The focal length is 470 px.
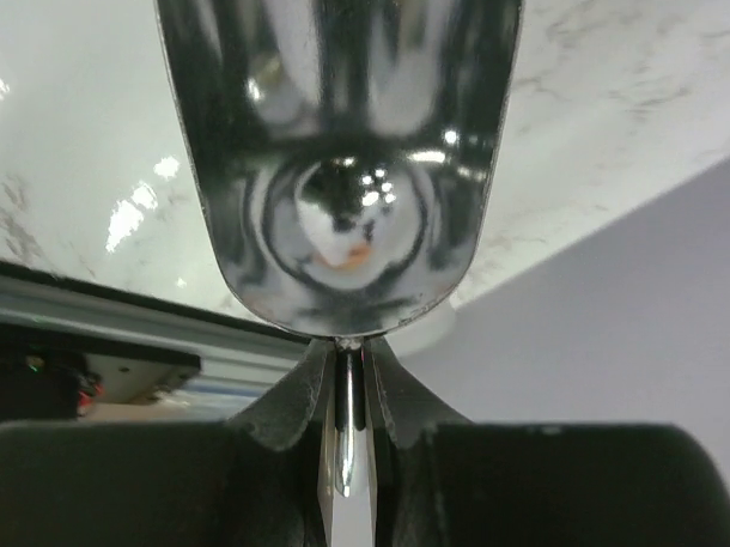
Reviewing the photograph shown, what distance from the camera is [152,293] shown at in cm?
23.9

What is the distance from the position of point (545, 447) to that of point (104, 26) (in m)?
0.152

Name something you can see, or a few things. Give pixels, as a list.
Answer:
- shiny metal scoop (342, 165)

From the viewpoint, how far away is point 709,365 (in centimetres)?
30.5

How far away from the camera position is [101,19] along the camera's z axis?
127mm

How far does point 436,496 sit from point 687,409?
35.3 centimetres

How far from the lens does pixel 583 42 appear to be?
176mm

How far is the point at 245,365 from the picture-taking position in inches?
13.58

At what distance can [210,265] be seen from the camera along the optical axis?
0.757 feet

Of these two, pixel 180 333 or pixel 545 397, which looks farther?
pixel 545 397

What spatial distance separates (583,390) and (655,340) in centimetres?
6.1

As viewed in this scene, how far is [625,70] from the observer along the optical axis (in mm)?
193

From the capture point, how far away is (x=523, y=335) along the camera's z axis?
15.31 inches

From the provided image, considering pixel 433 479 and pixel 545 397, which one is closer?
pixel 433 479

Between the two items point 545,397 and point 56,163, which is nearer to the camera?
point 56,163

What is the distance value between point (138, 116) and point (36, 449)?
0.485 ft

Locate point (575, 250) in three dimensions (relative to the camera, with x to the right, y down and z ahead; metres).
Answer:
(0.169, -0.018, 0.377)

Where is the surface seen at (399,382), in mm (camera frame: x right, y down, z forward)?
(7, 22, 96)
